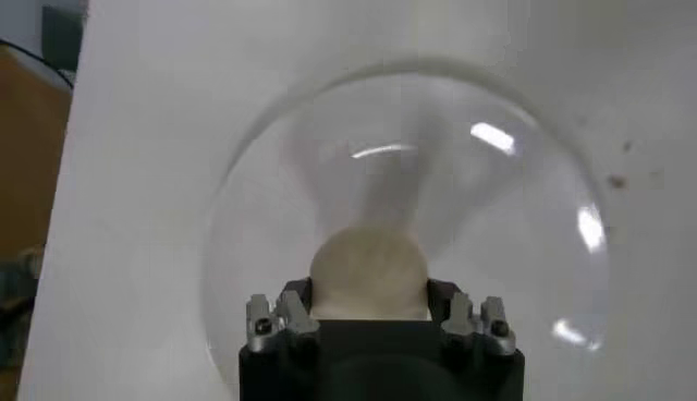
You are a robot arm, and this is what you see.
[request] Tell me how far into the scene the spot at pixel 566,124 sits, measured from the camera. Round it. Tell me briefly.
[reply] Around 29 cm.
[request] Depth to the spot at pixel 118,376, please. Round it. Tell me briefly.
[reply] Roughly 30 cm.
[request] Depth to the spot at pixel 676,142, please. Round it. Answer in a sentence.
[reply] That's 29 cm.
